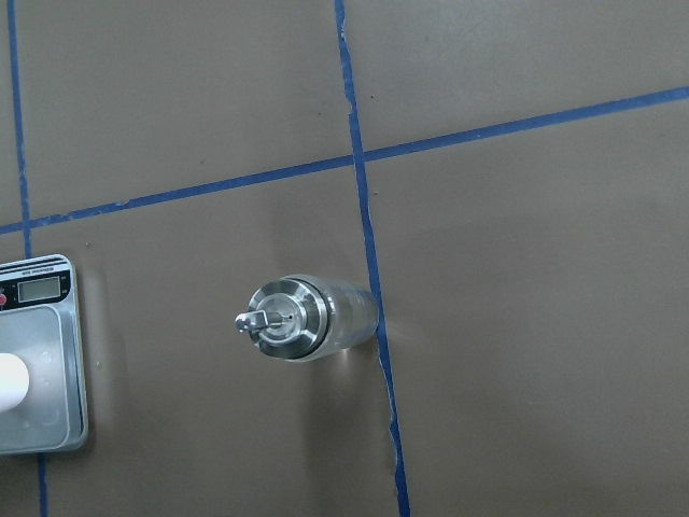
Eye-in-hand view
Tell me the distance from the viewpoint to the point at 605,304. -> ~42.5 cm
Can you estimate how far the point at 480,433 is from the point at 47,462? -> ~46.1 cm
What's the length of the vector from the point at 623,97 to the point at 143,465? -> ~58.0 cm
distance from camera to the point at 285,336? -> ~31.0 cm
